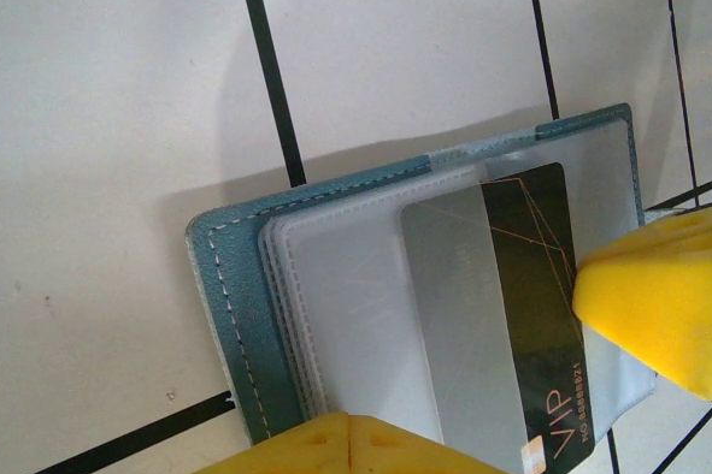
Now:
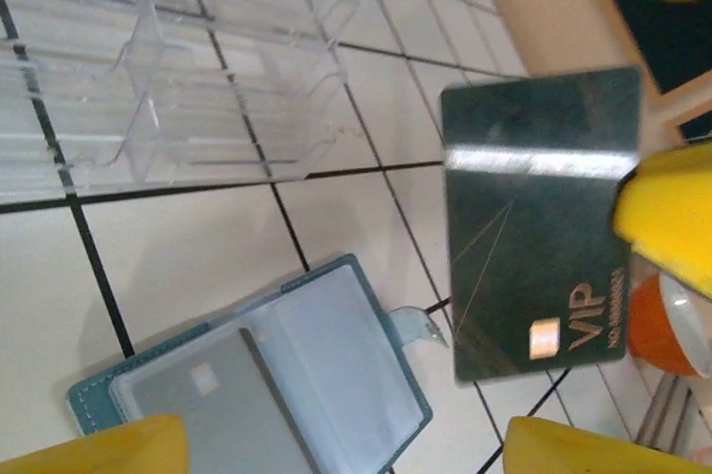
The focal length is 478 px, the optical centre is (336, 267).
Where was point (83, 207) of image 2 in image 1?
out of view
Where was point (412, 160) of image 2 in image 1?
out of view
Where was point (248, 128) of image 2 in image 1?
out of view
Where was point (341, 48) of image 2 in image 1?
out of view
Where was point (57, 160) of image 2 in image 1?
out of view
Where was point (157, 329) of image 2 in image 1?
[343, 151]
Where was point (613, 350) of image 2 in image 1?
out of view
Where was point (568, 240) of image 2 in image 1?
out of view
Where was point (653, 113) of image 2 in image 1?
out of view
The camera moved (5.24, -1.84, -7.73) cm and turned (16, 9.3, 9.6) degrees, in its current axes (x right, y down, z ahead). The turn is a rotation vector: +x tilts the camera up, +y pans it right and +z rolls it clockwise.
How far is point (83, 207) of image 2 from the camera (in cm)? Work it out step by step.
In image 1: out of view, so can't triangulate
Depth by eye ~ 18.4 cm
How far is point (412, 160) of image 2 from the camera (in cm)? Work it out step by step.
In image 1: out of view, so can't triangulate
Depth by eye ~ 35.5 cm
